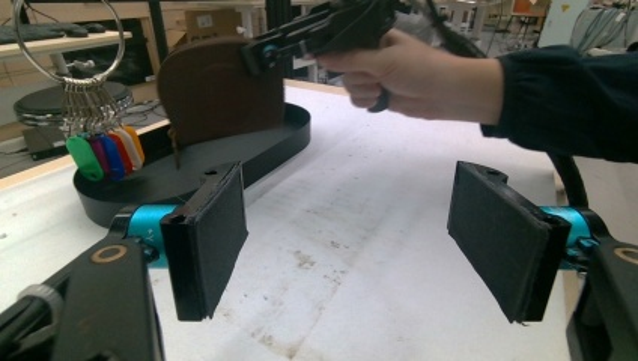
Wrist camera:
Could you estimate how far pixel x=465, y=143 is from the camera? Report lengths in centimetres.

44.5 centimetres.

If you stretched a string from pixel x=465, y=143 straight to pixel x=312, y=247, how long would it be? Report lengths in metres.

0.291 metres.

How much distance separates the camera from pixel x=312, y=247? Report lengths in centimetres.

26.9 centimetres.

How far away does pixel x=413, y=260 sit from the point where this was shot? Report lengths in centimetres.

25.6 centimetres.

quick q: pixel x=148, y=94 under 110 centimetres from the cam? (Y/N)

N.

